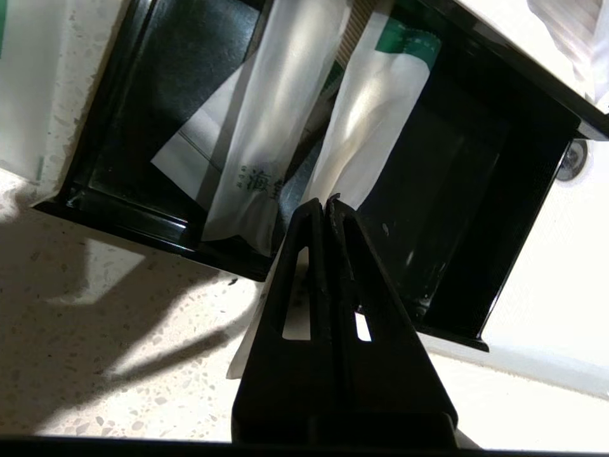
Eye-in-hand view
Which of these two is further from the camera: the spot at pixel (536, 170), the spot at pixel (107, 133)? Tell me briefly.

The spot at pixel (536, 170).

depth of the long sachet at (372, 127)
I need it in inches. Round it. Tell me briefly.

7 in, roughly.

What's the range from the camera to the spot at pixel (38, 237), in inches? Round it. Answer in a sentence.

Its depth is about 7 in.

Relative to the camera, is the spot at pixel (6, 238) farther off than the spot at pixel (419, 270)? Return a boolean.

False

Depth of the spot at pixel (45, 369) from the viewer, in inches? Round it. Answer in a sentence.

I'd estimate 8 in.

dist the long sachet at (372, 127) to the spot at pixel (536, 170), in inches? Round it. Tell me briefly.

Roughly 4 in.

Give me the depth of the spot at pixel (68, 195). I need it in inches. Round it. Answer in a sentence.

I'd estimate 7 in.

